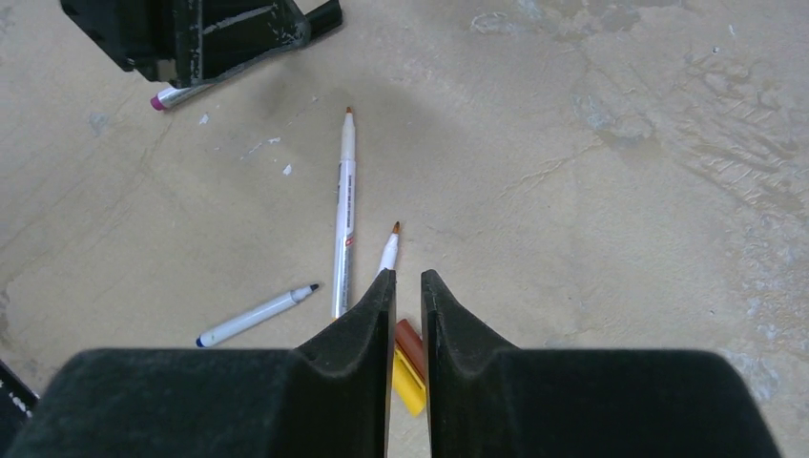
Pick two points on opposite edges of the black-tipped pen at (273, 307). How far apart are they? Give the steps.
True span ≈ 8.8 cm
Edges: (196, 345), (319, 285)
Apparent span = sqrt((319 - 196)^2 + (345 - 285)^2) = 137 px
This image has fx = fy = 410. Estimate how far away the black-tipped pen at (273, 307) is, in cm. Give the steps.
Depth = focal length * true span / apparent span = 410 * 8.8 / 137 = 26.3 cm
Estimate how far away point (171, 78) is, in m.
0.165
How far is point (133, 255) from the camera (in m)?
0.277
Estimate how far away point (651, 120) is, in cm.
22.3
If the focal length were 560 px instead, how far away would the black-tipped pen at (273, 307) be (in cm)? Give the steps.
Depth = focal length * true span / apparent span = 560 * 8.8 / 137 = 36.0 cm
